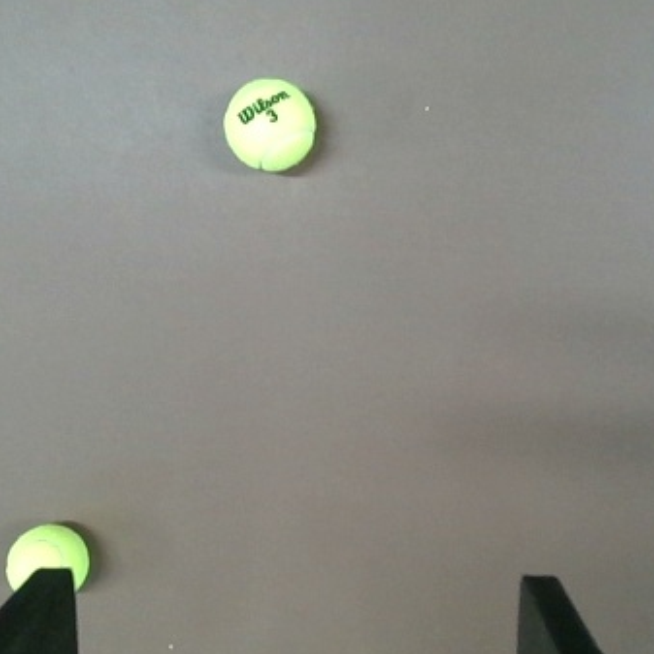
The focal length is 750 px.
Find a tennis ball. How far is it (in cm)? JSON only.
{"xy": [268, 121], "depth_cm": 54.7}
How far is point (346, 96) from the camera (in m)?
0.600
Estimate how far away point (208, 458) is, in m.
0.661
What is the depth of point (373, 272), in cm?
62.4
